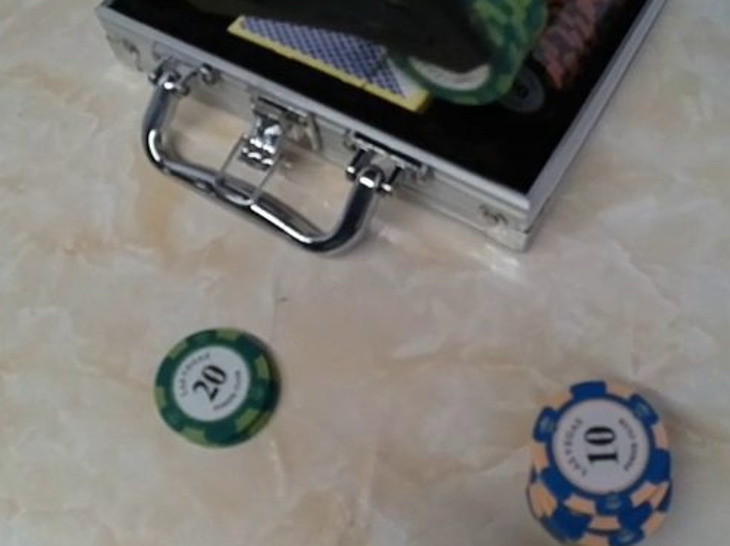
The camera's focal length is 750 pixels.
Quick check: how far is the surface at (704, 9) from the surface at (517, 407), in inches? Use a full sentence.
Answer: The direct distance between the surface at (704, 9) and the surface at (517, 407) works out to 8.4in.
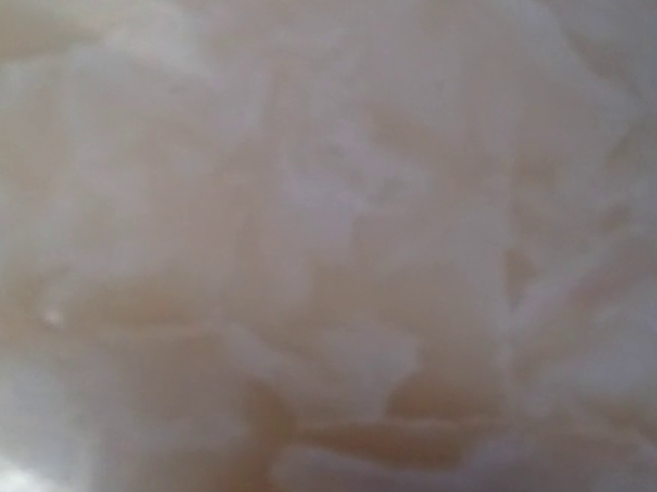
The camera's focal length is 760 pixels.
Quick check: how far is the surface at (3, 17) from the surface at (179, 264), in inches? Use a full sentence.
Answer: The direct distance between the surface at (3, 17) and the surface at (179, 264) works out to 1.6in.
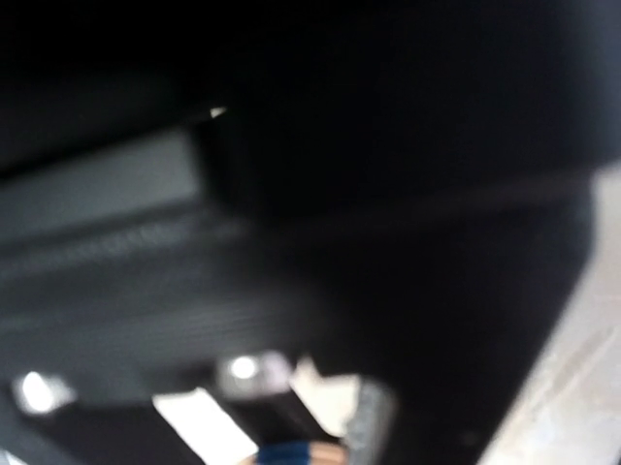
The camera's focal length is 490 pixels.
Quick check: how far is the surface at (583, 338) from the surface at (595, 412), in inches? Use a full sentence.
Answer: The direct distance between the surface at (583, 338) and the surface at (595, 412) works out to 1.2in.
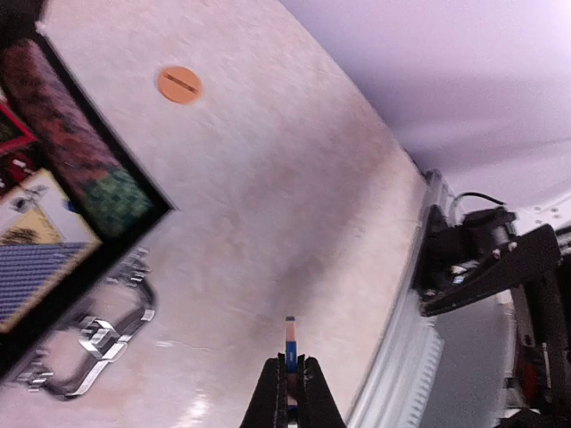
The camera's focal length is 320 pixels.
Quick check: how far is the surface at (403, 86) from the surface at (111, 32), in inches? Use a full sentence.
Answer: The direct distance between the surface at (403, 86) and the surface at (111, 32) works out to 19.4in.
